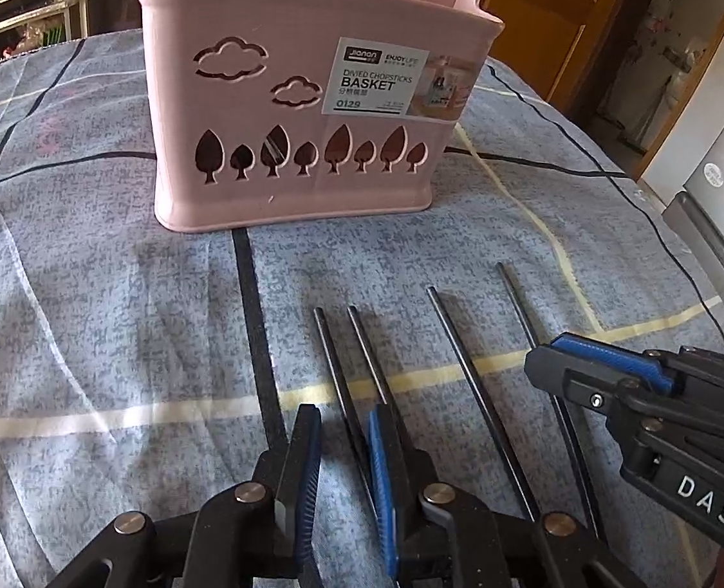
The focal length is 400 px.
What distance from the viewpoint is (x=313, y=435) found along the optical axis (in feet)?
0.340

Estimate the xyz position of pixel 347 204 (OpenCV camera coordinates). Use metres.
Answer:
(-0.007, -0.044, 0.189)

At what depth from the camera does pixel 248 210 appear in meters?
0.171

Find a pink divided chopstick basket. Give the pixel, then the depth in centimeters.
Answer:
(302, 122), 14.8 centimeters

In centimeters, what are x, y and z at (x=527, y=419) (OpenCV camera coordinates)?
(6.6, 4.9, 14.2)

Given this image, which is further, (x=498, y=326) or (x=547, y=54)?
(x=547, y=54)

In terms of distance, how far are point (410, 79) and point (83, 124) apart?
0.210 m

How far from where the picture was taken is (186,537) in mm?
61

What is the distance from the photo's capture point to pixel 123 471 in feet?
0.317

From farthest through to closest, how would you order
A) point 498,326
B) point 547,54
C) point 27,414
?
point 547,54, point 498,326, point 27,414

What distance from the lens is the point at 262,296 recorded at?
0.149 meters

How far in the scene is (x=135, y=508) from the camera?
9.1 centimetres

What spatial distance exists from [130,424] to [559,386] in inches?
6.14

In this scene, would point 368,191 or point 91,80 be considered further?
point 91,80

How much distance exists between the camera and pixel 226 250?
15.9cm

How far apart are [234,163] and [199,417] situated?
10.3 centimetres

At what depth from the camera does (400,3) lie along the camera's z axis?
114 mm

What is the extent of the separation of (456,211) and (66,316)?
0.195 metres
